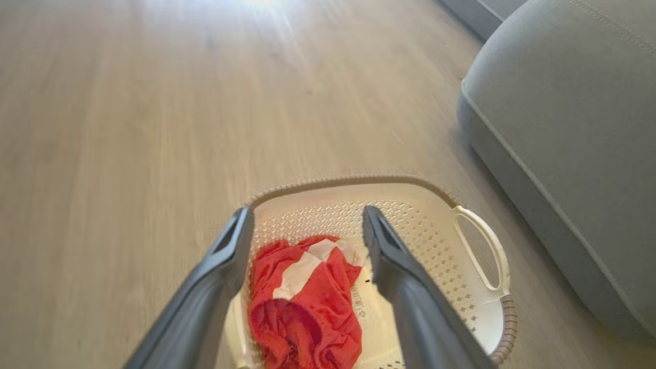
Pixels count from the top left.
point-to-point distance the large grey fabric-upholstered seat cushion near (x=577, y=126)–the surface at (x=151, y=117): 75.2 cm
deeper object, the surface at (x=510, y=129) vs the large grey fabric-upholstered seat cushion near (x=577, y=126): The surface at (x=510, y=129)
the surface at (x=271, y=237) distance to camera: 38.6 cm
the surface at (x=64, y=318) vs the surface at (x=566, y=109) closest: The surface at (x=64, y=318)
